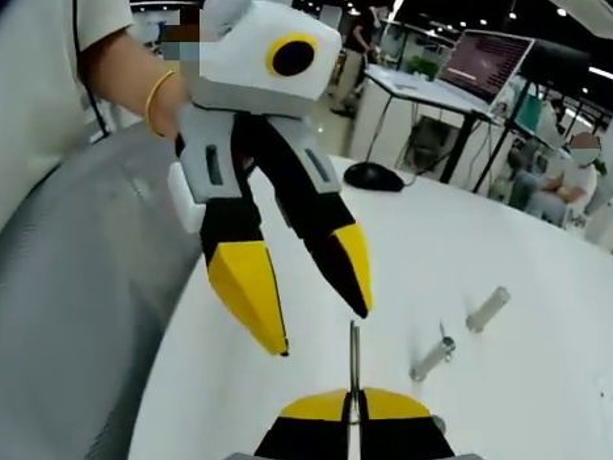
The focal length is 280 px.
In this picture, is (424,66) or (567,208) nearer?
(567,208)

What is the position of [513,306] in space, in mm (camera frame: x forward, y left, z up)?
(301, -290, -101)

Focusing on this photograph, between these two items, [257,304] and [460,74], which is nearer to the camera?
[257,304]

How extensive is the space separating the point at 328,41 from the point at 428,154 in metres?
2.65

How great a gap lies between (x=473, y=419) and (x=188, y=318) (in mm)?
296

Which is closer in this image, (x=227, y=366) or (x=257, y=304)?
(x=257, y=304)

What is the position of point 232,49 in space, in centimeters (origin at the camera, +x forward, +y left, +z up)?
(11.2, 3.9, 8.8)

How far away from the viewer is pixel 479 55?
55.0 centimetres

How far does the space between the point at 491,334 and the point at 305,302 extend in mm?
229

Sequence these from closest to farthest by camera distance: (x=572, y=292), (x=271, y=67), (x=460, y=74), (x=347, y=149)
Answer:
1. (x=271, y=67)
2. (x=572, y=292)
3. (x=460, y=74)
4. (x=347, y=149)

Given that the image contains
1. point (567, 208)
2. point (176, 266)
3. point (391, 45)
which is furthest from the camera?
point (391, 45)

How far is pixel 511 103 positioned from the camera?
4.802 feet

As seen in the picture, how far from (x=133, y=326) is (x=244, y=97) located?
224 millimetres

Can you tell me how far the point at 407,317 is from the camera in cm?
27.7

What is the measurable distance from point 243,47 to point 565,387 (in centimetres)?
47.0

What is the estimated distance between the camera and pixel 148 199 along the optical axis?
26.5 cm

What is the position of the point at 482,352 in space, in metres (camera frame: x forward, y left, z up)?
(0.244, -0.195, -0.134)

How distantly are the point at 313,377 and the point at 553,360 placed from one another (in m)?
0.33

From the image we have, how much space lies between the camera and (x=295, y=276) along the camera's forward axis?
305 millimetres

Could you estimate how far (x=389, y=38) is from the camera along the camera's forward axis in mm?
3861

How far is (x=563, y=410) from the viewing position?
17.1cm

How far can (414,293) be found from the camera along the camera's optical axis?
304mm

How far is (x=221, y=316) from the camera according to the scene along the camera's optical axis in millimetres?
254
